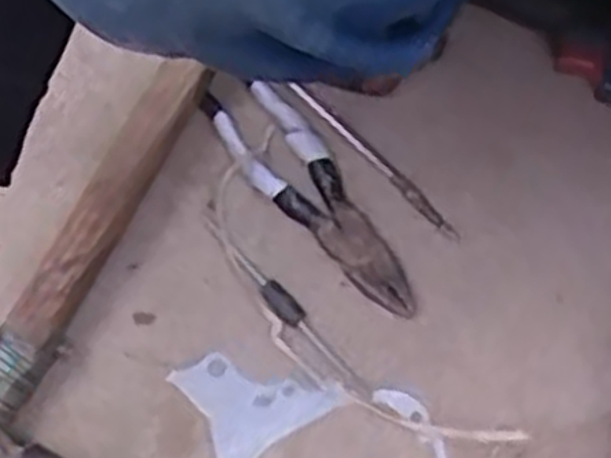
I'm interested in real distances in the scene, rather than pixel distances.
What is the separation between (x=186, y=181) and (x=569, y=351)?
0.247 meters

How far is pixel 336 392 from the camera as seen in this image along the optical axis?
58.1 cm

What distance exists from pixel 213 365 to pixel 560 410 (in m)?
0.194

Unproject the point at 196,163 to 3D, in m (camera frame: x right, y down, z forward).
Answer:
(-0.067, -0.040, 0.636)

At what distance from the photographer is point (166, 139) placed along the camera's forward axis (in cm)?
61.2

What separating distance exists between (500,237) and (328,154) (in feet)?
0.374

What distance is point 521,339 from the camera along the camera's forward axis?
583mm

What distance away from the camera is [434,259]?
1.993 feet

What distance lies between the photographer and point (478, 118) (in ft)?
2.069

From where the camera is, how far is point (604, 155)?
2.012 feet

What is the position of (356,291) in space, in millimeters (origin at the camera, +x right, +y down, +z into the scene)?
(30, 36, 602)

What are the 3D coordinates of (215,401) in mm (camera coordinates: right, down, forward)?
(-50, 96, 586)

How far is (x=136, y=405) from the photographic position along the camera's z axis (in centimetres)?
59.2

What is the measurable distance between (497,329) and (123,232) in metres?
0.223

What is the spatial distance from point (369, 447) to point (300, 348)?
0.067 m

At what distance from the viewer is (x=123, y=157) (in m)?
0.601

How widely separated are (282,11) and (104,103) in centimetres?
38.4

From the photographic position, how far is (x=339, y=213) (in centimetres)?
61.0
